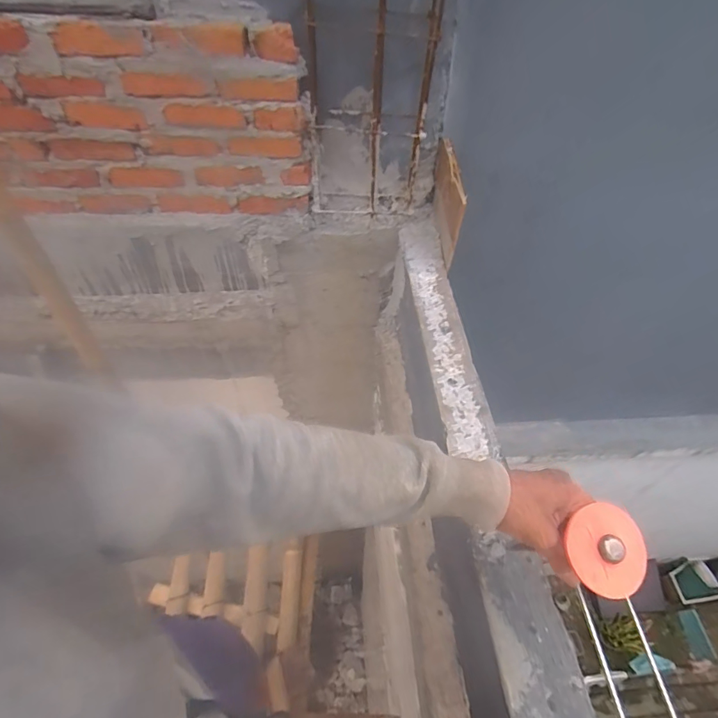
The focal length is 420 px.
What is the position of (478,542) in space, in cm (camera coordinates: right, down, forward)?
(14.9, 23.0, 53.1)

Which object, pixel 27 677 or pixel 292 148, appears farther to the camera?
pixel 292 148

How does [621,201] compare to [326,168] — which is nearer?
[326,168]

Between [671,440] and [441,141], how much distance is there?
1.66 meters

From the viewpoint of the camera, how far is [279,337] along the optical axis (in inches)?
49.31

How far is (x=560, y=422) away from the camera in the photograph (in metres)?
1.86

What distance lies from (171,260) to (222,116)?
1.128 feet

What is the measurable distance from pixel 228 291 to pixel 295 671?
1.02 metres

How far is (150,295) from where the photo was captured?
1036 millimetres

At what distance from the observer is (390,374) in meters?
1.05

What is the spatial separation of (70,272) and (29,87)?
38.5cm

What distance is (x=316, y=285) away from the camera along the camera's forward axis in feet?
3.64

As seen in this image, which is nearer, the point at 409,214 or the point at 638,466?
the point at 409,214

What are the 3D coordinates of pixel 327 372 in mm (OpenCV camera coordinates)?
(-102, 44, 1367)

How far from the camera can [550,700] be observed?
16.94 inches

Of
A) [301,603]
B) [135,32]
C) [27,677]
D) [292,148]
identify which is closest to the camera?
[27,677]

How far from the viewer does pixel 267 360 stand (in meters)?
1.32

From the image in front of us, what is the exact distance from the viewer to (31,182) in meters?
0.80

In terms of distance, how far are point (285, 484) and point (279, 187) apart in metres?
0.72

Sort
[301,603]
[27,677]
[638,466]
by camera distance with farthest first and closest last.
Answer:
1. [638,466]
2. [301,603]
3. [27,677]

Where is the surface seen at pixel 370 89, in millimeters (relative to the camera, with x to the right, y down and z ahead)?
(24, -549, 864)

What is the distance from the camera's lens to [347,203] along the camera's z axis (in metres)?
1.02

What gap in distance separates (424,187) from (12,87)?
31.20 inches
